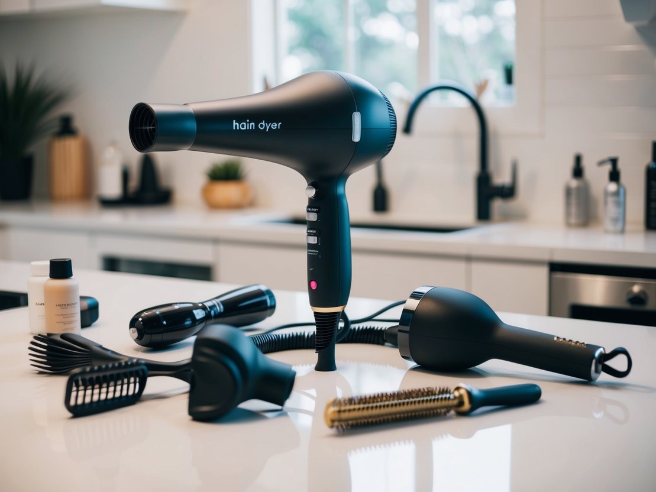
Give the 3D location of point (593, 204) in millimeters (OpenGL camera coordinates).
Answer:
(873, 135, -2518)

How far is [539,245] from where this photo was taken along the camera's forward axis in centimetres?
203

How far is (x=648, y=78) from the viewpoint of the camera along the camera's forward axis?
238cm

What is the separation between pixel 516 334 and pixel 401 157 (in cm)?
197

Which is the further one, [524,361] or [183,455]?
[524,361]

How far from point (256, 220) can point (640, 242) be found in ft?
4.39

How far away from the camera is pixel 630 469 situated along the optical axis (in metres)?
0.66

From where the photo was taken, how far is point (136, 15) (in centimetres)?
338

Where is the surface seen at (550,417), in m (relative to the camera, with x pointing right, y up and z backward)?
(0.23, -0.17, -0.78)

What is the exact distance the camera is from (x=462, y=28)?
277 centimetres

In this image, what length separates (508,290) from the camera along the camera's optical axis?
2089 mm

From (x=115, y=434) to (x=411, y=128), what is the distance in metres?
1.96

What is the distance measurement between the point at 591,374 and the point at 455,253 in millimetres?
1291

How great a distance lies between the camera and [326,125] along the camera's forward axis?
0.89m

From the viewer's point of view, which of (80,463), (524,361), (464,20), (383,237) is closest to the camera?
(80,463)

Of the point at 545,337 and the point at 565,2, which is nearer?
the point at 545,337

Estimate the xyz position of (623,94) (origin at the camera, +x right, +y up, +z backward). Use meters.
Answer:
(0.93, 0.48, -2.42)

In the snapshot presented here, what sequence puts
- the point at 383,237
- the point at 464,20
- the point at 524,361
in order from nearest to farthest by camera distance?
1. the point at 524,361
2. the point at 383,237
3. the point at 464,20

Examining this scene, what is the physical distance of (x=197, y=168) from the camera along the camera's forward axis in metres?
3.31

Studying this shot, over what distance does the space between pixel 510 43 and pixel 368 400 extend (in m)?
2.23

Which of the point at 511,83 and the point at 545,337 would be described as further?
the point at 511,83

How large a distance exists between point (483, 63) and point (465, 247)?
3.08 feet

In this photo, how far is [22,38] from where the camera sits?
3.78m
